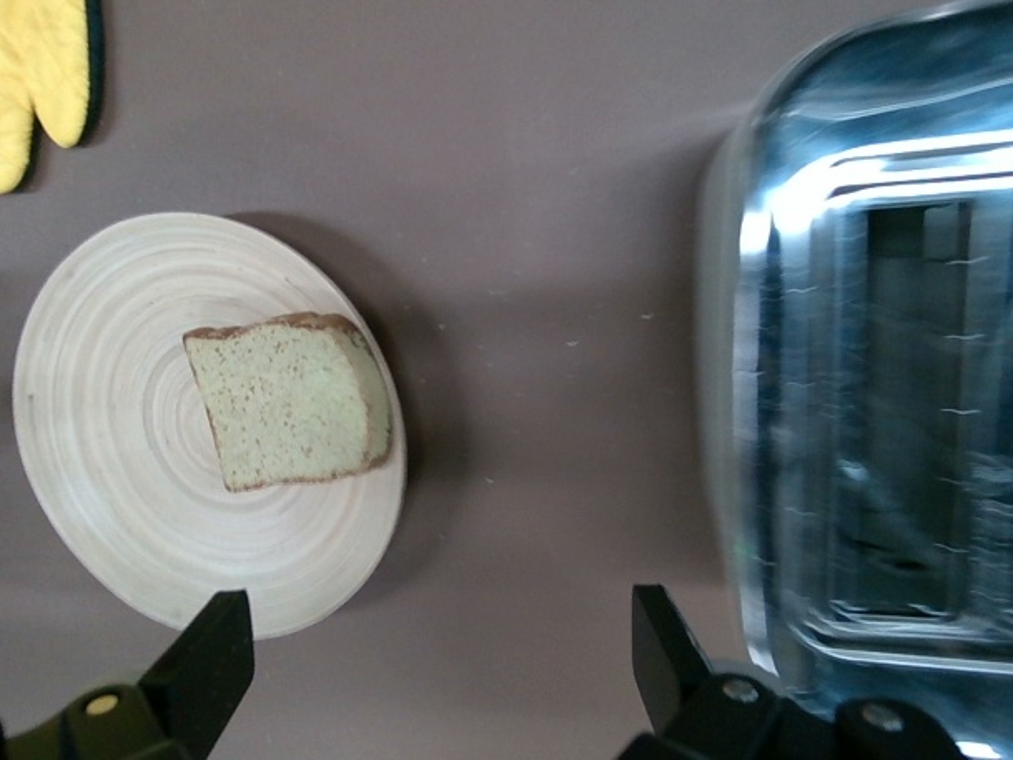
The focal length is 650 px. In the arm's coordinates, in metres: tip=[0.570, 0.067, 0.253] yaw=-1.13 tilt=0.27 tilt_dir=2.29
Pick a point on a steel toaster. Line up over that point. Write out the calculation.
Steel toaster: at (880, 428)
Spot straight below the gripper: (567, 382)
Error right in the picture ~ 0.126 m
Error up in the picture ~ 0.026 m, ignoring height (the point only appears below the landing spot because of the viewpoint)
Picture right, in the arm's axes = (cos(yaw), sin(yaw)) = (cos(-1.13), sin(-1.13)) = (0.427, -0.904)
Picture up, in the arm's axes = (-sin(yaw), cos(yaw)) = (0.904, 0.427)
Move = error right * picture right + error up * picture up = 0.126 * (0.427, -0.904) + 0.026 * (0.904, 0.427) = (0.077, -0.103) m
Goal = tip + move = (0.570, 0.067) + (0.077, -0.103) = (0.647, -0.036) m
Distance to move = sqrt(0.077**2 + (-0.103)**2) = 0.129 m
Lined up to begin with (within 0.02 m)? 0.129 >= 0.02, so no
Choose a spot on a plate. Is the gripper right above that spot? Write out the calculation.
Plate: at (115, 459)
Spot straight below the gripper: (567, 382)
Error right in the picture ~ -0.334 m
Error up in the picture ~ -0.068 m
Picture right, in the arm's axes = (cos(yaw), sin(yaw)) = (cos(-1.13), sin(-1.13)) = (0.427, -0.904)
Picture up, in the arm's axes = (-sin(yaw), cos(yaw)) = (0.904, 0.427)
Move = error right * picture right + error up * picture up = -0.334 * (0.427, -0.904) + (-0.068) * (0.904, 0.427) = (-0.204, 0.273) m
Goal = tip + move = (0.570, 0.067) + (-0.204, 0.273) = (0.366, 0.340) m
Distance to move = sqrt((-0.204)**2 + 0.273**2) = 0.341 m
Lined up (within 0.02 m)? 0.341 >= 0.02, so no
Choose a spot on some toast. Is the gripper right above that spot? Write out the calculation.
Toast: at (290, 404)
Spot straight below the gripper: (567, 382)
Error right in the picture ~ -0.186 m
Error up in the picture ~ -0.019 m
Picture right, in the arm's axes = (cos(yaw), sin(yaw)) = (cos(-1.13), sin(-1.13)) = (0.427, -0.904)
Picture up, in the arm's axes = (-sin(yaw), cos(yaw)) = (0.904, 0.427)
Move = error right * picture right + error up * picture up = -0.186 * (0.427, -0.904) + (-0.019) * (0.904, 0.427) = (-0.097, 0.160) m
Goal = tip + move = (0.570, 0.067) + (-0.097, 0.160) = (0.473, 0.227) m
Distance to move = sqrt((-0.097)**2 + 0.160**2) = 0.187 m
Lined up (within 0.02 m)? 0.187 >= 0.02, so no
